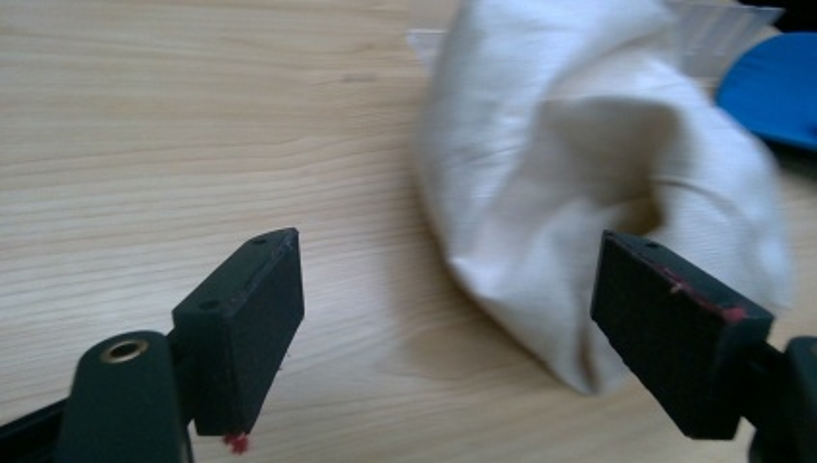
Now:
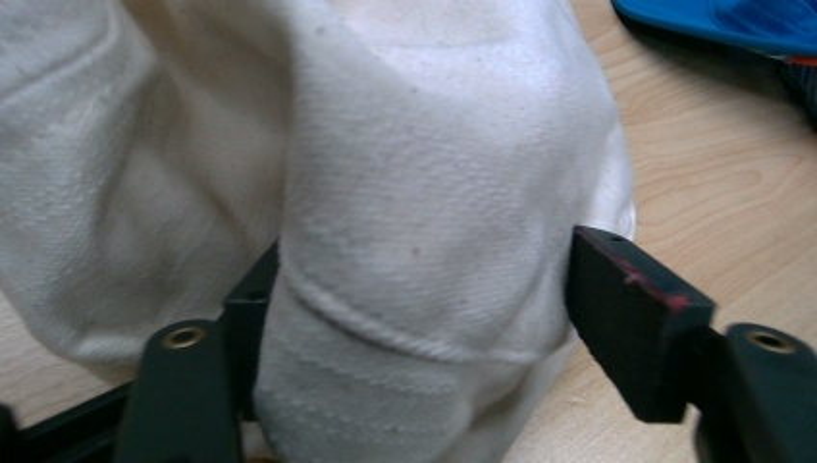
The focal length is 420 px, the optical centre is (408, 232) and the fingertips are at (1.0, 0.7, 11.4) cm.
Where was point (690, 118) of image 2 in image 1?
[796, 206]
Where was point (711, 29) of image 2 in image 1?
[809, 142]
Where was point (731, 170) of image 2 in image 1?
[814, 250]
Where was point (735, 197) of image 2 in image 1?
out of view
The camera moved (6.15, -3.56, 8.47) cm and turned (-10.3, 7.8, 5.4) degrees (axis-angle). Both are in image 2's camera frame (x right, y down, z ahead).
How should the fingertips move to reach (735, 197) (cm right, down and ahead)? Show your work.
Match in image 1: out of view, so can't triangulate
Depth ≈ 20.8 cm
Right of the camera ≈ 16.4 cm
Down from the camera ≈ -1.7 cm
Offset = (right, down, depth) - fingertips = (16.4, -1.7, 20.8) - (1.0, 0.7, 11.4) = (15.4, -2.4, 9.4) cm
Would the fingertips close on that exact spot? no
